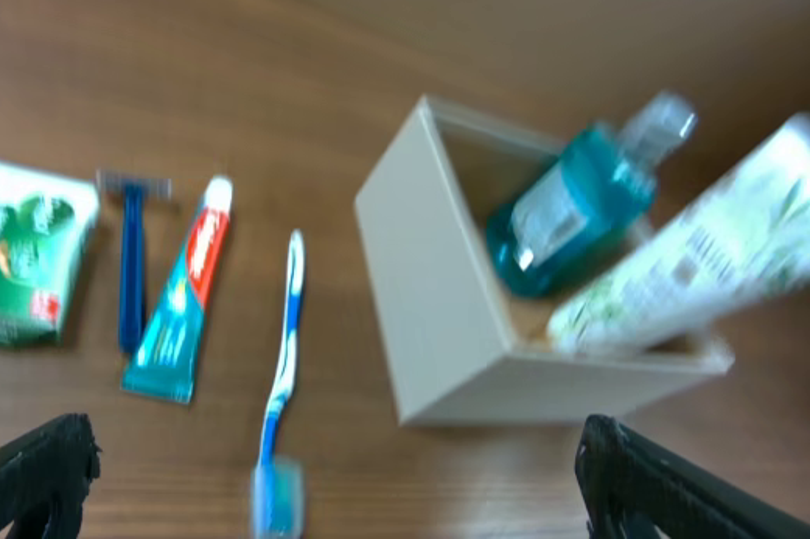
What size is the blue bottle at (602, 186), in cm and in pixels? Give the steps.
Actual size ~ 17.5 cm
Edges: (502, 278), (689, 107)
Size in pixels = sqrt((689 - 502)**2 + (278 - 107)**2) = 253 px
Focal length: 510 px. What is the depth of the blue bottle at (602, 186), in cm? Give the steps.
Distance = focal length * actual size / size in pixels = 510 * 17.5 / 253 = 35.3 cm
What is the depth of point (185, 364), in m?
0.262
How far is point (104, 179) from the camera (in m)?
0.313
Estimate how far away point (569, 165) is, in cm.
37.6
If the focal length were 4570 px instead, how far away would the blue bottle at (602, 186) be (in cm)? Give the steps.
Distance = focal length * actual size / size in pixels = 4570 * 17.5 / 253 = 316.1 cm
